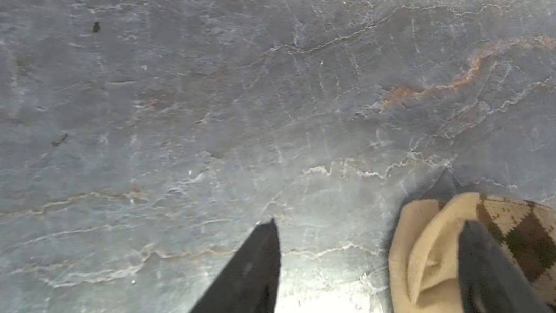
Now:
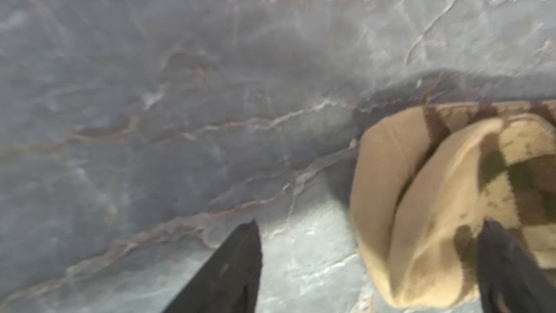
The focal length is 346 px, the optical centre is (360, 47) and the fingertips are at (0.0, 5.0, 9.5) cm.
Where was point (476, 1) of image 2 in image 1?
[450, 183]
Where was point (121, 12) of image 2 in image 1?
[249, 177]
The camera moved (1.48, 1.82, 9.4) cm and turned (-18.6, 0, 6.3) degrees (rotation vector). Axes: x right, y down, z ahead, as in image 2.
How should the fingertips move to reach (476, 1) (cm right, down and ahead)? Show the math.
Same point in image 1: (450, 183)
Lens distortion: small, but non-square pixels can throw off triangulation
Depth ≈ 14.5 cm
Right of the camera = (x - centre x) × depth / focal length = (476 - 360) × 14.5 / 346 = 4.9 cm
Down from the camera = (y - centre y) × depth / focal length = (1 - 47) × 14.5 / 346 = -1.9 cm
From the fingertips = (right, down, depth) - fingertips = (4.9, -1.9, 14.5) - (0.0, 5.0, 9.5) = (4.9, -6.9, 5.0) cm
Is that point where the fingertips would close? no
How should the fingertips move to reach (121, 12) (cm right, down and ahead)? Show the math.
Same point in image 1: (249, 177)
Lens distortion: small
Without the rotation = (249, 177) rotated by (18.6, 0, -6.3) degrees = (265, 70)
Shift in x = 265 - 121 = 144 px
Pixels from centre = 265 - 360 = -95 px
Depth = (focal length × move right - pixels from centre × move ahead) / shift = (346 × 1.48 - (-95) × 9.4) / 144 = (512.08 - (-893)) / 144 = 1405.08 / 144 = 9.8 cm
Right of the camera = (x - centre x) × depth / focal length = (121 - 360) × 9.8 / 346 = -6.8 cm
Down from the camera = (y - centre y) × depth / focal length = (12 - 47) × 9.8 / 346 = -1.0 cm
From the fingertips = (right, down, depth) - fingertips = (-6.8, -1.0, 9.8) - (0.0, 5.0, 9.5) = (-6.8, -6.0, 0.3) cm
Is that point where the fingertips would close? no
